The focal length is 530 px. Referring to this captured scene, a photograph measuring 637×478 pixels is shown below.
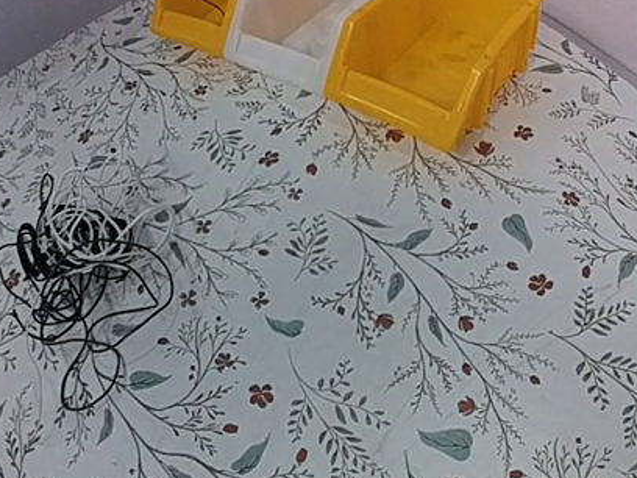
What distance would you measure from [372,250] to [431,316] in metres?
0.065

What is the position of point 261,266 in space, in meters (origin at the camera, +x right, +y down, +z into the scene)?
(-0.041, 0.020, 0.382)

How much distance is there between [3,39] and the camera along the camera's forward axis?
2.067 ft

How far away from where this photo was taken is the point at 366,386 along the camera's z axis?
0.322m

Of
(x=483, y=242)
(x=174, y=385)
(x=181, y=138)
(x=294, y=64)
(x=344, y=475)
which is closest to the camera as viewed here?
(x=344, y=475)

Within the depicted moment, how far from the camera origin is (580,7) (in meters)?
0.478

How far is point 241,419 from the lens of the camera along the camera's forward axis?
1.057 feet

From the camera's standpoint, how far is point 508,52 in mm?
403

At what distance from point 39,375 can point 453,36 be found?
47.7 cm

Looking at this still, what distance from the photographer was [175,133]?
475 mm

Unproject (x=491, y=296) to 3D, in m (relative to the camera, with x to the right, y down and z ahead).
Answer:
(0.115, 0.038, 0.341)

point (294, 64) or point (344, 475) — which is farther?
point (294, 64)

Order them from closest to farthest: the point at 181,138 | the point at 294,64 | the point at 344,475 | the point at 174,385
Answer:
the point at 344,475 < the point at 174,385 < the point at 294,64 < the point at 181,138

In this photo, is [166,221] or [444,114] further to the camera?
[166,221]

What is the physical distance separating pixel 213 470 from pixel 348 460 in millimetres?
86

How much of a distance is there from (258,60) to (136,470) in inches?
13.83

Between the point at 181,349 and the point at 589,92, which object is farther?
the point at 589,92

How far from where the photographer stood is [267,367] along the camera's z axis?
339mm

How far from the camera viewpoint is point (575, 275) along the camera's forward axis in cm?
33.9

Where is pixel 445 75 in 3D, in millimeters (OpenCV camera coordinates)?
(114, -149, 460)

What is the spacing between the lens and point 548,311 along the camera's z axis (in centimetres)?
32.8

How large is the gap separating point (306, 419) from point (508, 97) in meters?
0.319

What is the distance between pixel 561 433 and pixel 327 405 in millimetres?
147
